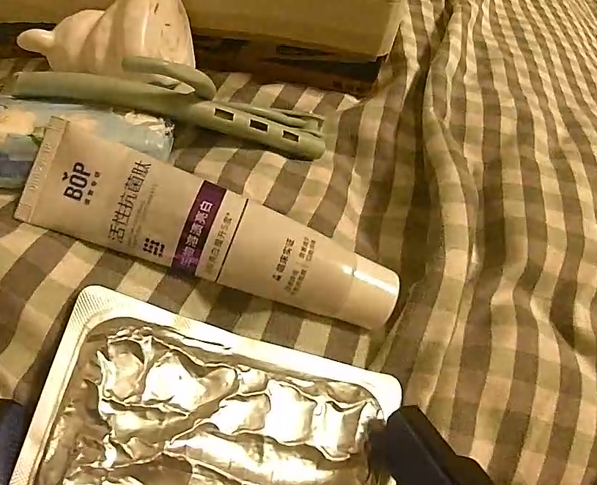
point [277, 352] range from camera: 118 millimeters
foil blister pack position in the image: [209, 454]
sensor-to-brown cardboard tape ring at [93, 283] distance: Not visible
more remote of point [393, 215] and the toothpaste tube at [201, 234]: Point [393, 215]
